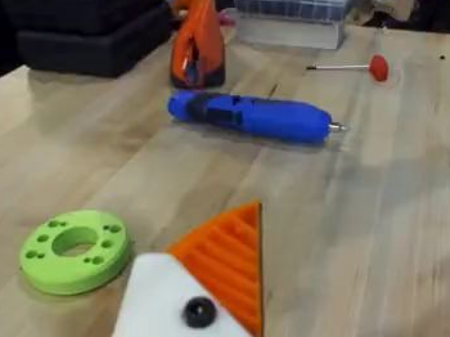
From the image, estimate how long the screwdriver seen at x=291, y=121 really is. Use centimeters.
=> 22.6
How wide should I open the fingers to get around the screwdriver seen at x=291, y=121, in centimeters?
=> 4.2
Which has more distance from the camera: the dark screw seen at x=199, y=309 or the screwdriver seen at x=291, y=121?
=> screwdriver
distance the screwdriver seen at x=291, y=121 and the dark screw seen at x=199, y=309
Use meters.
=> 0.425
